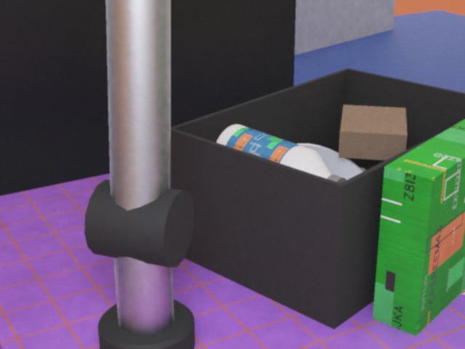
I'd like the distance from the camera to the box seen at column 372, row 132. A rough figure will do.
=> 998 millimetres
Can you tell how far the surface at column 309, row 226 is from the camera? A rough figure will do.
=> 823 millimetres
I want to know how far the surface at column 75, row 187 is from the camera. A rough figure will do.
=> 1198 millimetres
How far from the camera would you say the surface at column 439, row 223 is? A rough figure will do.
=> 801 millimetres
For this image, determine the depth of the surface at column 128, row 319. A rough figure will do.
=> 772 millimetres
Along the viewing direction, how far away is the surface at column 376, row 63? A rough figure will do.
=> 5410 millimetres
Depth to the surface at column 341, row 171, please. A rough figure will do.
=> 1038 millimetres
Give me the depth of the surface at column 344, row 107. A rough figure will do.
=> 1069 millimetres
